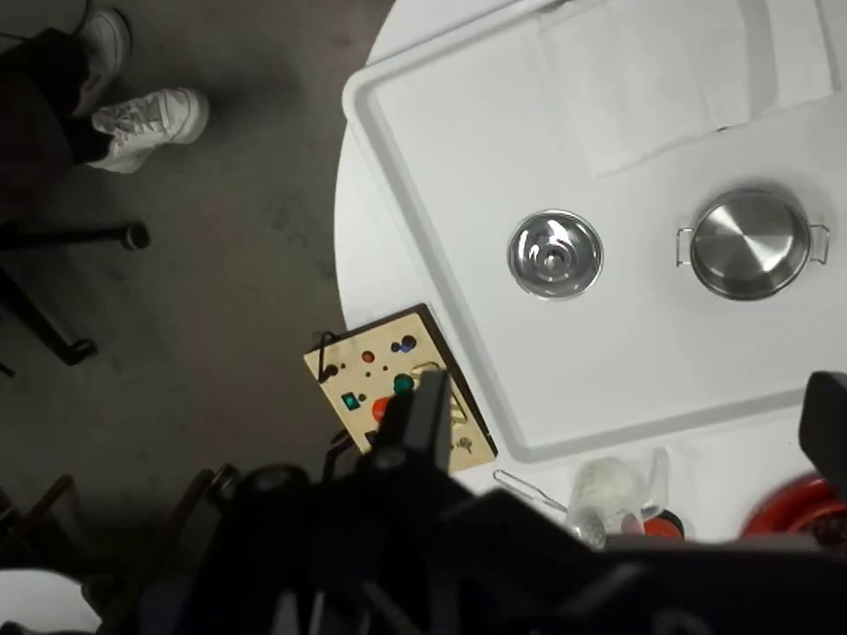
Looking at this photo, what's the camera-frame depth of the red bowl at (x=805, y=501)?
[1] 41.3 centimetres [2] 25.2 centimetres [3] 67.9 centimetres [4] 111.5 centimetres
3
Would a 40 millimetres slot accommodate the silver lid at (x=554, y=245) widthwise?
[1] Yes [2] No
2
